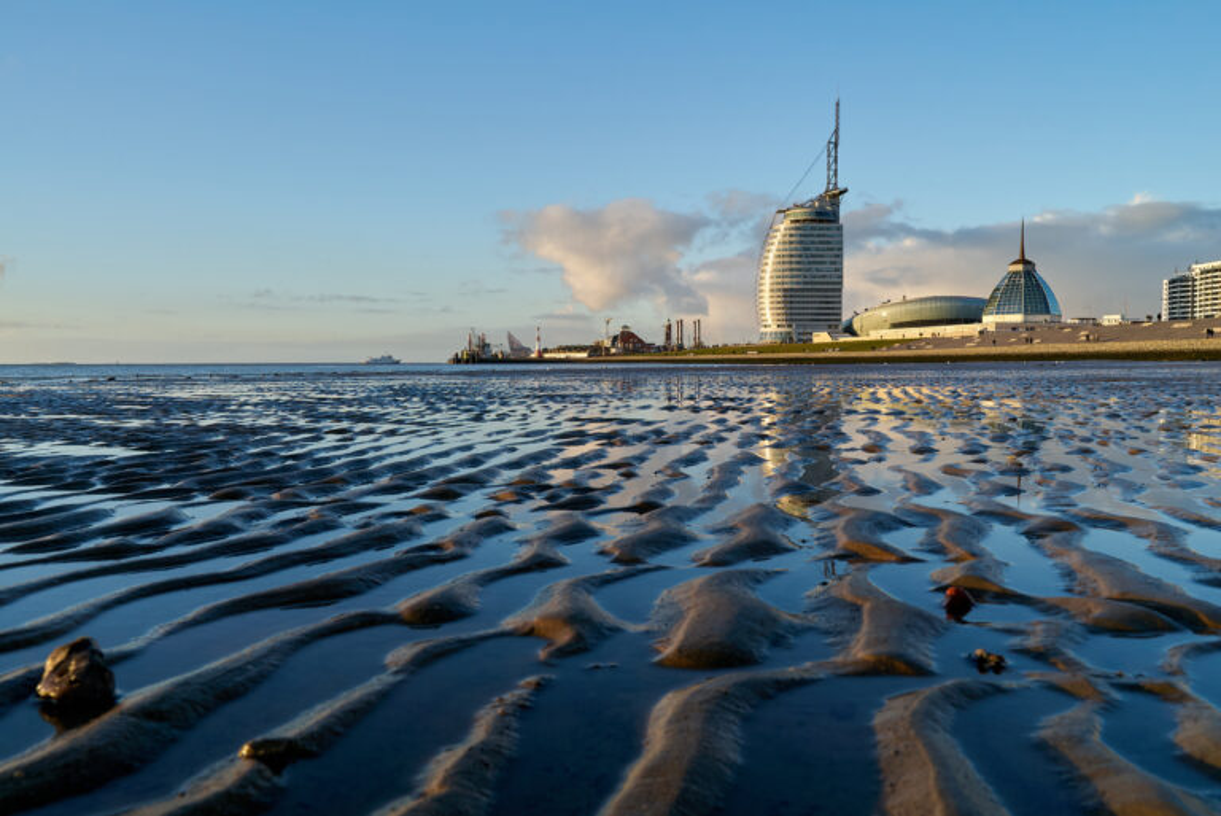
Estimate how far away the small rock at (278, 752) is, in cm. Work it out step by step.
Opposite edges: (238, 756), (318, 753)
Physical span ~ 31.4 cm
Apparent span = sqrt((318 - 238)**2 + (756 - 753)**2) = 80 px
Focal length ~ 700 px
Distance = focal length * physical span / apparent span = 700 * 31.4 / 80 = 274.8 cm
